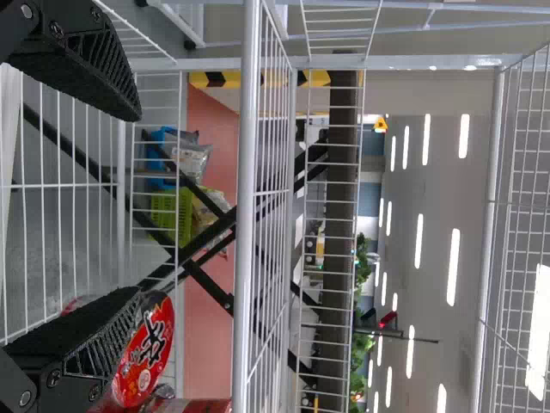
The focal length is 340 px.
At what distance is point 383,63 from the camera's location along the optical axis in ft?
1.496

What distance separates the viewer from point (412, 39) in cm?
137.7

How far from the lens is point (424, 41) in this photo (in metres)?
1.368

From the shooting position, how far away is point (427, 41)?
1366mm

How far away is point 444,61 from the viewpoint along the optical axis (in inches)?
17.57

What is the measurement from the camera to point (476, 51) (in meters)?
1.332

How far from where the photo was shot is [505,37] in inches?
51.56
